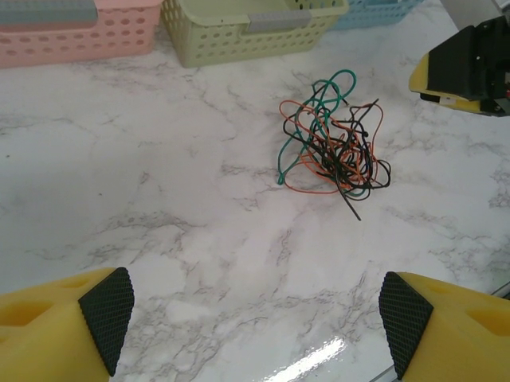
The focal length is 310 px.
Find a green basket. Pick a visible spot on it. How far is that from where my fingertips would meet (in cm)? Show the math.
Where the fingertips would meet: at (257, 287), depth ≈ 9.5 cm
Green basket: at (211, 32), depth ≈ 32.0 cm
Ahead = object depth - fingertip depth = 32.0 - 9.5 = 22.5 cm
Right of the fingertips ≈ -4.5 cm
Down from the fingertips ≈ -19.4 cm
Straight-line distance = √(ahead² + right² + down²) = √(22.5² + (-4.5)² + (-19.4)²) = 30.0 cm
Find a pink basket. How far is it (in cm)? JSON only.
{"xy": [123, 31], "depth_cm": 31.0}
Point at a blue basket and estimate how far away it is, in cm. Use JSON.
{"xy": [365, 13], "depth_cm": 45.6}
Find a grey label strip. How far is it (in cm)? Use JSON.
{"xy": [269, 21], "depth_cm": 32.4}
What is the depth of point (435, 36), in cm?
56.4
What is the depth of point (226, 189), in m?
0.34
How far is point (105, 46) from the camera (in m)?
0.32
